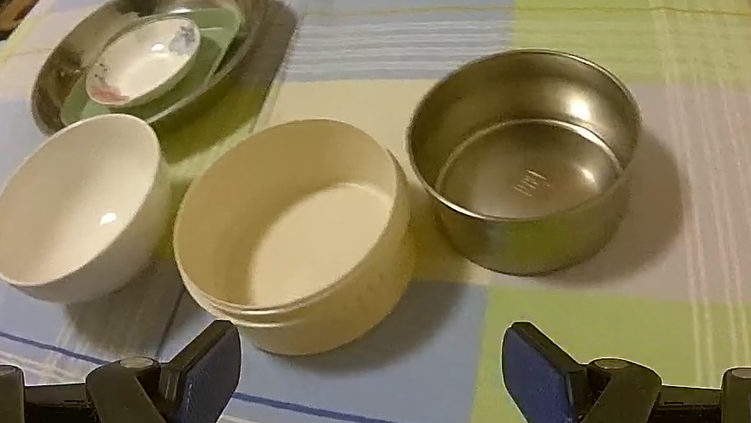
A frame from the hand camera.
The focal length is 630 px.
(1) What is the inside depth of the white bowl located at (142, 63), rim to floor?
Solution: 1.7 cm
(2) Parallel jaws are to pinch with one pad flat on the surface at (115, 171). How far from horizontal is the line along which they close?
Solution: 52°
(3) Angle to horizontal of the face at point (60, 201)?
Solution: 42°
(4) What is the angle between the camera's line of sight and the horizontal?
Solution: 50°
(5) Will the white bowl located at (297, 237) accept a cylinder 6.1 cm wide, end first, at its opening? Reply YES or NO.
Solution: YES
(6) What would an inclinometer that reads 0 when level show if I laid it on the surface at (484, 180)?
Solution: 5°
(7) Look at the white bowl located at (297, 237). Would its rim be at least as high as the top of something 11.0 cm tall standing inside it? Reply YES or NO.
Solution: NO
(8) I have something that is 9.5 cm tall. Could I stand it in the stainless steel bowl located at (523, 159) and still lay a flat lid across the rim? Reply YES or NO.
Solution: NO
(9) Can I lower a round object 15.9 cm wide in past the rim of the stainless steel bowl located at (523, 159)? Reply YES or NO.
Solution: NO
